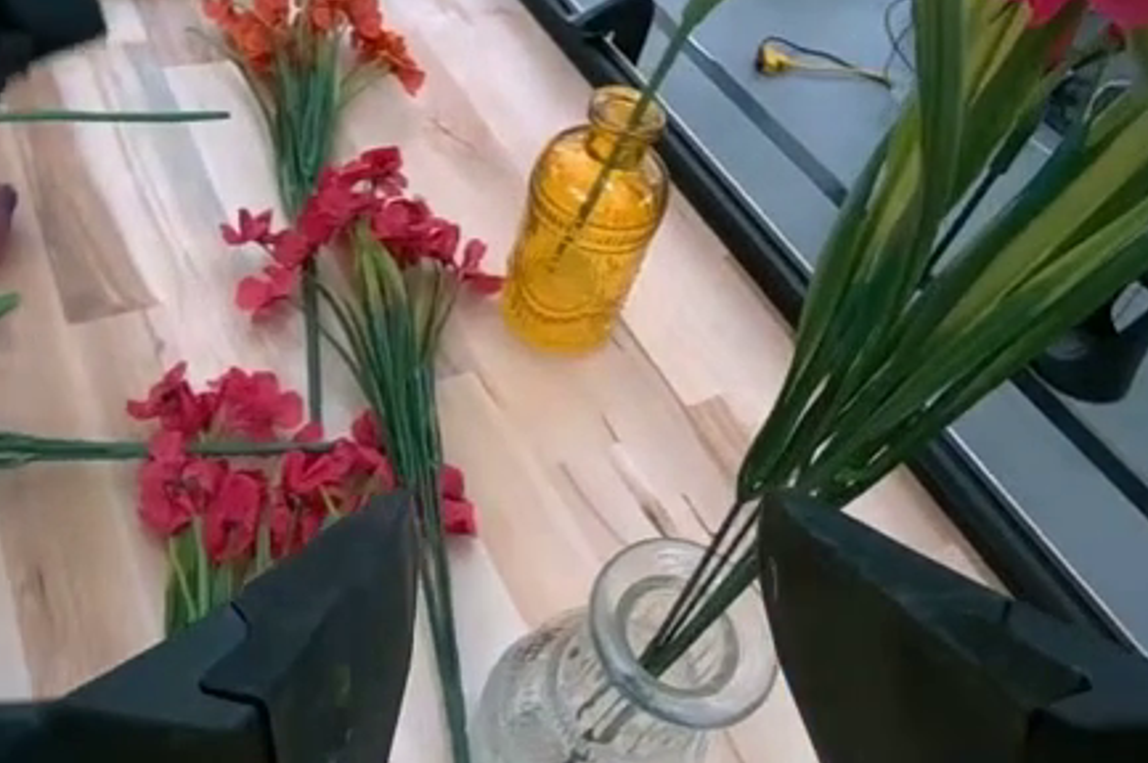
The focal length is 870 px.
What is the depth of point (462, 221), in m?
0.49
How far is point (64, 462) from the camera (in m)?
0.35
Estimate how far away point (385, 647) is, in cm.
8.7
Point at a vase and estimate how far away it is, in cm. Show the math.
Position in the image: (589, 737)
Endpoints: (539, 629), (701, 761)
Apparent size = √((701 - 539)² + (761 - 629)²) = 209 px
True size ≈ 6.2 cm
Depth = focal length · true size / apparent size = 870 · 6.2 / 209 = 25.8 cm
